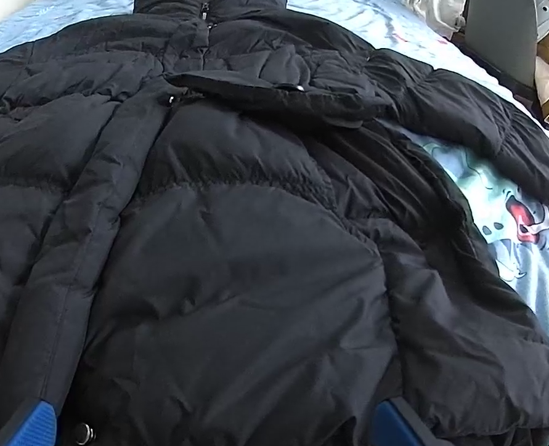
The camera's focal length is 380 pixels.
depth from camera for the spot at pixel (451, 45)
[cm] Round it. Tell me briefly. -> 97 cm, roughly.
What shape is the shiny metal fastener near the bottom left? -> Small and round
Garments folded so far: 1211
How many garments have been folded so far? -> 1211 garments
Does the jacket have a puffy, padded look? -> Yes, it looks puffy and padded, with stitched sections.
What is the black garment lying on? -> It is spread out on a light blue fabric with a colourful printed pattern.
